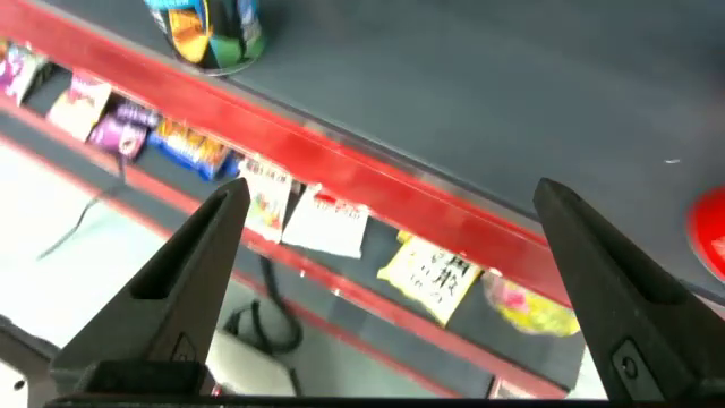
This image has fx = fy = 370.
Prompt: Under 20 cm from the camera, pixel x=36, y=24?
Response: no

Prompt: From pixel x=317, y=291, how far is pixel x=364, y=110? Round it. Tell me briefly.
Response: Around 83 cm, point to point.

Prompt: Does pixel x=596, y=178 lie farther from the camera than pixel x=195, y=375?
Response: yes

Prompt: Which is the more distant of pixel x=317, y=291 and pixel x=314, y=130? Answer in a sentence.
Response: Pixel x=317, y=291 lies farther out.

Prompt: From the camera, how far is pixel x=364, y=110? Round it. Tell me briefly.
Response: About 25 cm.

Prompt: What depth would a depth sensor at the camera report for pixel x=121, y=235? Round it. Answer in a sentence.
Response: That's 116 cm.

